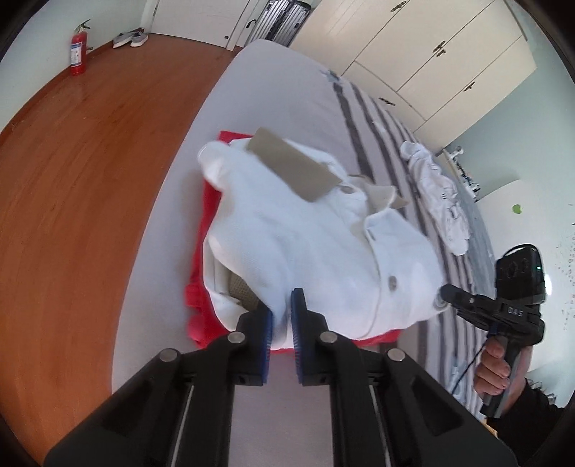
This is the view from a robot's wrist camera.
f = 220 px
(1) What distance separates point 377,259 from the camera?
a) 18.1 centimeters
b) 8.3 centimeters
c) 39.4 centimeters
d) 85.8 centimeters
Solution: a)
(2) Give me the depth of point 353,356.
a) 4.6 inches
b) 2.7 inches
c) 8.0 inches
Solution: b)
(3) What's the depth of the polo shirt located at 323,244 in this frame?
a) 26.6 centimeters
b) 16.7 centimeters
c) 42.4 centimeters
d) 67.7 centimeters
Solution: b)
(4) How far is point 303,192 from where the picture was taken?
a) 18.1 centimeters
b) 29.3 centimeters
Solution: a)
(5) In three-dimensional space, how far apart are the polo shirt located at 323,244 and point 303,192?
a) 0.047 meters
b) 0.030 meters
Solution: a)
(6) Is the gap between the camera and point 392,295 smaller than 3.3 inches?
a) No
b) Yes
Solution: a)
